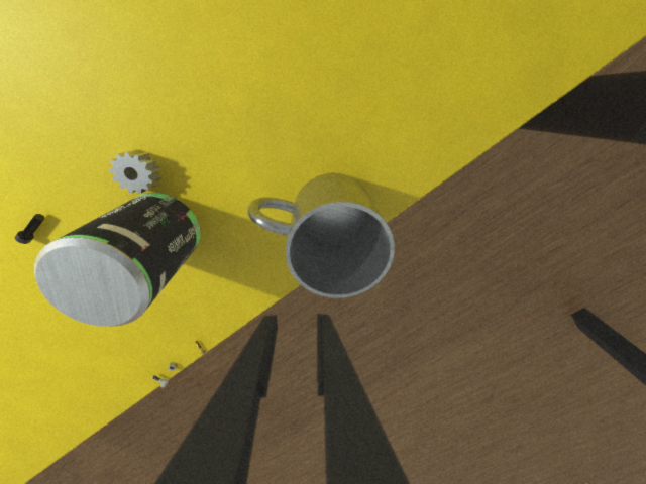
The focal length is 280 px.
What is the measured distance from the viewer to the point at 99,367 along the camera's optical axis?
1.241 feet

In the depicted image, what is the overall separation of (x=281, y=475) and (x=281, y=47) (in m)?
2.51

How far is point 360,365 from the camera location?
5.009 ft

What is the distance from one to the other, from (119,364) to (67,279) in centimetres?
25.1

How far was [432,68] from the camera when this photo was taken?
0.24m

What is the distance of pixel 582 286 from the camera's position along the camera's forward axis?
1.34 meters

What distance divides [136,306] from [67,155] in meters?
0.17

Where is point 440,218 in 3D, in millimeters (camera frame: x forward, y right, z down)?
(1164, 481, -97)

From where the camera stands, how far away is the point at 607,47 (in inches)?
9.27

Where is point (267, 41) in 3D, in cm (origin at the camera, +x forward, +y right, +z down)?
(22.7, -4.4, -16.0)

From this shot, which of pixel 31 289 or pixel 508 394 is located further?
pixel 508 394

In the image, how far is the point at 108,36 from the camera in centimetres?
22.2

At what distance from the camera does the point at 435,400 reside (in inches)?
65.96

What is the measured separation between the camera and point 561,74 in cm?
24.3

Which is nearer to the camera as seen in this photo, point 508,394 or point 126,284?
point 126,284

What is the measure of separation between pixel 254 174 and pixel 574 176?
1346 mm

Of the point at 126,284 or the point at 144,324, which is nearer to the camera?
the point at 126,284

